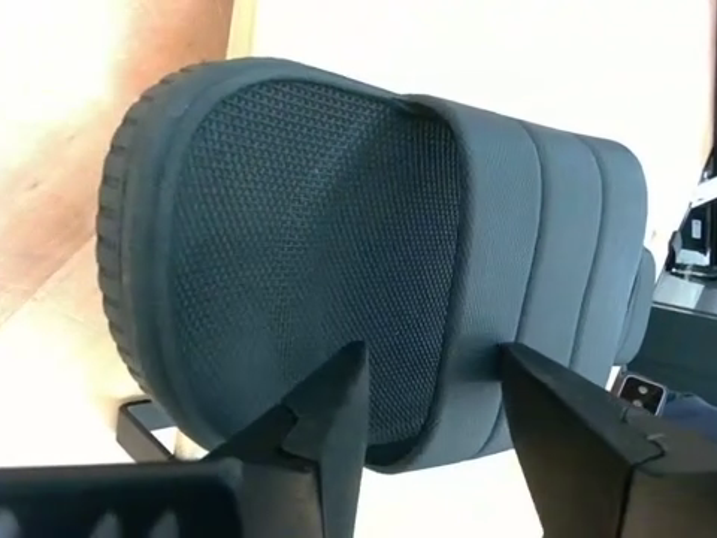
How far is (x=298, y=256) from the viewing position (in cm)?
9.9

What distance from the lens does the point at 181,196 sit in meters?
0.08

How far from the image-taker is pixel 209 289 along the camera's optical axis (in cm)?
8.9

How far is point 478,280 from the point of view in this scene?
0.317 feet

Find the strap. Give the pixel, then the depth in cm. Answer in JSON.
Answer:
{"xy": [553, 224], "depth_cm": 10.4}

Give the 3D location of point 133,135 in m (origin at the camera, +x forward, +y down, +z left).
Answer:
(0.079, -0.021, 0.035)

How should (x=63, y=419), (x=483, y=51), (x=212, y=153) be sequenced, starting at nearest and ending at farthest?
1. (x=212, y=153)
2. (x=63, y=419)
3. (x=483, y=51)

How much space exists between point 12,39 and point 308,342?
0.10 meters

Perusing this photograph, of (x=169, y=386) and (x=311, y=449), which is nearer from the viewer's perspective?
(x=311, y=449)

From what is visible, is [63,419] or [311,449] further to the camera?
[63,419]

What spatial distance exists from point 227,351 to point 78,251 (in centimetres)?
6.7

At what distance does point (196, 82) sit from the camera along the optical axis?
8.3cm

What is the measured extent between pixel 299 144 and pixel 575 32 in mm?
293

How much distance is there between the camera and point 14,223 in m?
0.12

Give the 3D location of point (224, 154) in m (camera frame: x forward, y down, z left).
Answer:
(0.085, -0.020, 0.023)

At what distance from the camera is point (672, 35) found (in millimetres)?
442

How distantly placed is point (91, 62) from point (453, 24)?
0.518 feet

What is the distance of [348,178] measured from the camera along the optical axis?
0.10m
